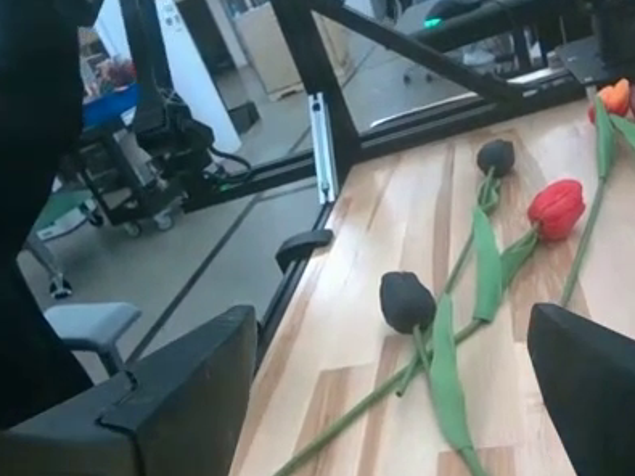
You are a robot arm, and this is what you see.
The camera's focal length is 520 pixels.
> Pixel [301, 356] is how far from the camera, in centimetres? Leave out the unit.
38.7
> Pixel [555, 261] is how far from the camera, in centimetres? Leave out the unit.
36.1
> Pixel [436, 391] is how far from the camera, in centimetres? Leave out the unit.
29.5
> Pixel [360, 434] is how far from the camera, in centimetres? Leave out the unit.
29.8
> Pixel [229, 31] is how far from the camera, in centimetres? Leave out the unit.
533.5
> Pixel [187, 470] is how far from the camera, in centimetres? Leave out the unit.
7.3
